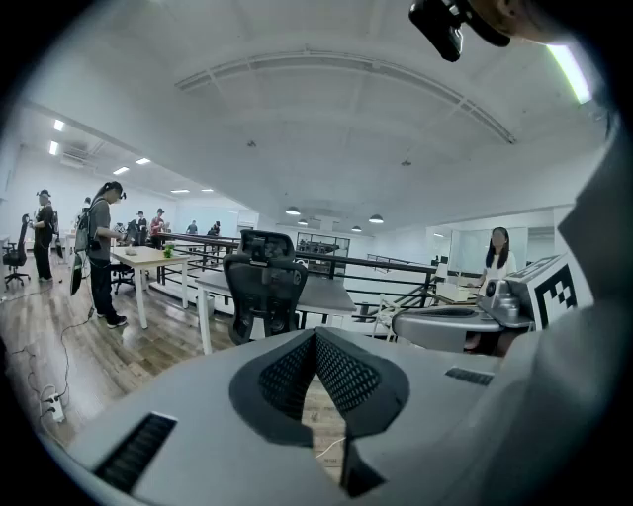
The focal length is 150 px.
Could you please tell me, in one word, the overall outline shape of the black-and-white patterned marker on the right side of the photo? Square
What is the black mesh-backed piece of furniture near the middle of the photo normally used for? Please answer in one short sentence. It is normally used for sitting on, often at a desk.
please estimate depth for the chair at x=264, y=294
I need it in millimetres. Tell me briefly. Approximately 869 mm.
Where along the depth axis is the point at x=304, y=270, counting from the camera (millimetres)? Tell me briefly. About 798 mm from the camera.
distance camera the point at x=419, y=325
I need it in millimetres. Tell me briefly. Looks like 106 mm.
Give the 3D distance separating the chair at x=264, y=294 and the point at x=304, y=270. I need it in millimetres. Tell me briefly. Just about 306 mm.
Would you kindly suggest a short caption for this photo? Gripper's view of a busy, bright workspace
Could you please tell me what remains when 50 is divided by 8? A remainder of 2
